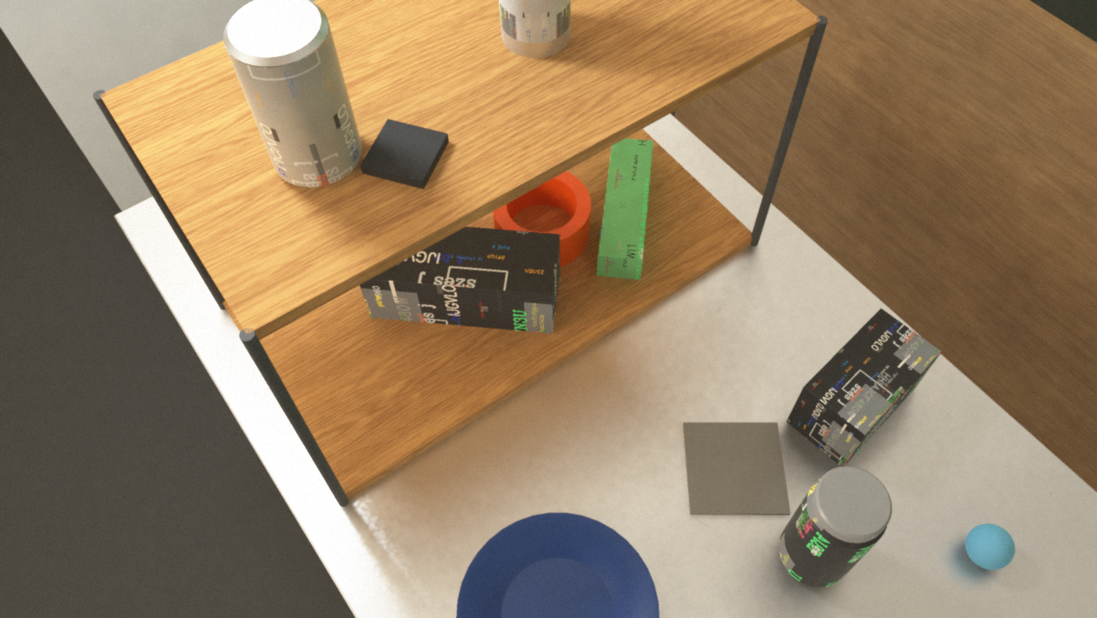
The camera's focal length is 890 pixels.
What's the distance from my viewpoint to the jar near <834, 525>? Roughly 685 mm
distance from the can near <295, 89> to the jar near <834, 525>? Roughly 503 mm
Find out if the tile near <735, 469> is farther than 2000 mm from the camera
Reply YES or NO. NO
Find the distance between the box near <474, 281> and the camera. Roughly 870 mm
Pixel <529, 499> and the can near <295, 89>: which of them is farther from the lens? Pixel <529, 499>
